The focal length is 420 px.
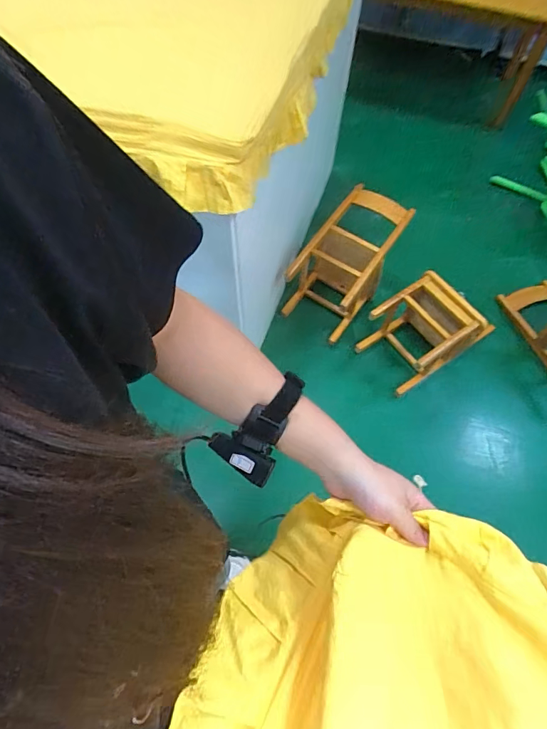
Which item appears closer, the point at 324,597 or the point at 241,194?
the point at 324,597

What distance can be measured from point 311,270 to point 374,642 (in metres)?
1.420

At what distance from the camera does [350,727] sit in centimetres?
40.2

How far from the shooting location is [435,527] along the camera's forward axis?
410 mm

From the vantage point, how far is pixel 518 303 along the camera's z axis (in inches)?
70.71

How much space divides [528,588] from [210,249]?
889 mm

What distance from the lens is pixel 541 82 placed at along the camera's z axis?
1.857 meters

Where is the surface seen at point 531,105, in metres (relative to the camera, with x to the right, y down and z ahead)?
(1.202, -1.209, 1.975)

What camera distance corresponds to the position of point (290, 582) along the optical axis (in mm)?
411

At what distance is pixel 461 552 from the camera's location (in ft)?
1.297

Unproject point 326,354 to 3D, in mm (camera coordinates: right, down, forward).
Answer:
(215, -39, 1715)

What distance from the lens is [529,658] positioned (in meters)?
0.360

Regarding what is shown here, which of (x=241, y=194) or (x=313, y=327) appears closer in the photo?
(x=241, y=194)

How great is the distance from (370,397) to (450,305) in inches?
17.19

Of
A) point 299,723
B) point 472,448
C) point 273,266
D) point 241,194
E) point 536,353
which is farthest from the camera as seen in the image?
point 273,266

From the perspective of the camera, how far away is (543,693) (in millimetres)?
349

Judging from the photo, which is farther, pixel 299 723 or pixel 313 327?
pixel 313 327

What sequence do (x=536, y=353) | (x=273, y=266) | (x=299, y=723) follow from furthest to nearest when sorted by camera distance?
1. (x=273, y=266)
2. (x=536, y=353)
3. (x=299, y=723)

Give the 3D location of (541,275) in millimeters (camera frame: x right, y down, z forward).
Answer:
(1292, -427, 2043)

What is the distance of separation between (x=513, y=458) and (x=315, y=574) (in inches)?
52.57

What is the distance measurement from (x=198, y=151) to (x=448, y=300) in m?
0.986

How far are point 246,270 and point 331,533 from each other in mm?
1602

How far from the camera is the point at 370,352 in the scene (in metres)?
1.661
